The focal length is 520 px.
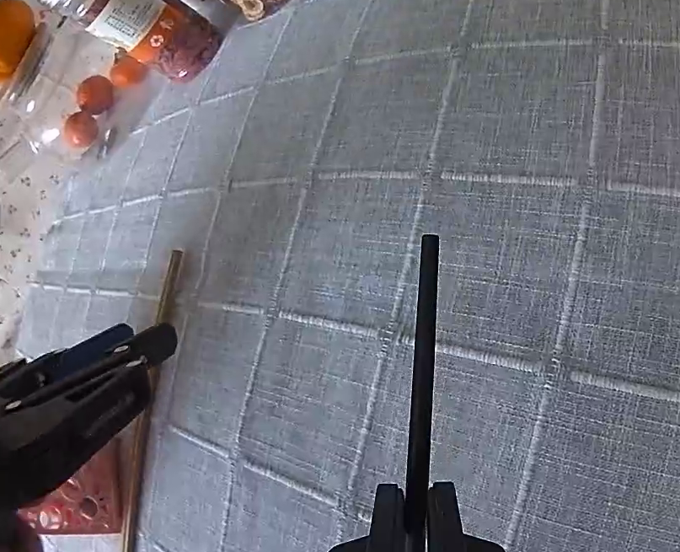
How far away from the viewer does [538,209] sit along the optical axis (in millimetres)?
185

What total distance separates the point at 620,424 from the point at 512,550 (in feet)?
0.188

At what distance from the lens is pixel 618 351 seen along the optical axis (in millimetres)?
152

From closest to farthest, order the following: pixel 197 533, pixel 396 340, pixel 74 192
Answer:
pixel 396 340 → pixel 197 533 → pixel 74 192

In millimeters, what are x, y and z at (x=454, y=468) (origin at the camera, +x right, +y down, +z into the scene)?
(41, 69, 174)

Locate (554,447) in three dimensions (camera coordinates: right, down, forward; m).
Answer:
(0.071, 0.056, 0.155)

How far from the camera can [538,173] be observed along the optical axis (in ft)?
0.622

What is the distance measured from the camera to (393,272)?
21.6 centimetres

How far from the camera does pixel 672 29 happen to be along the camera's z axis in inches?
6.67

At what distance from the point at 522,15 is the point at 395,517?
226 millimetres

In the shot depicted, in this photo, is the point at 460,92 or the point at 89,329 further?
the point at 89,329

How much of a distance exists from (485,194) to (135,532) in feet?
0.909

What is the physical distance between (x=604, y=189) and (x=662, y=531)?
122 millimetres

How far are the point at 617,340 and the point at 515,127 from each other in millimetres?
98

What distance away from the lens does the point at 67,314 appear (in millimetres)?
405

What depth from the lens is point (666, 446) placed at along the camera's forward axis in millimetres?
133

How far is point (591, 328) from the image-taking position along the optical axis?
0.160 meters

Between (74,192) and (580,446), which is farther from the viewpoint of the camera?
(74,192)

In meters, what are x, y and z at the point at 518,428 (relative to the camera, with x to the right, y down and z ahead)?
(0.061, 0.052, 0.165)

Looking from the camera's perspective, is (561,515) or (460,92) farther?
(460,92)

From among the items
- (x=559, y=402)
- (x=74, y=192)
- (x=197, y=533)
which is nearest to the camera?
(x=559, y=402)

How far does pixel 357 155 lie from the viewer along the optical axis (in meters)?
0.249

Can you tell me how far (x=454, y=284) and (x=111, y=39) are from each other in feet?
1.039
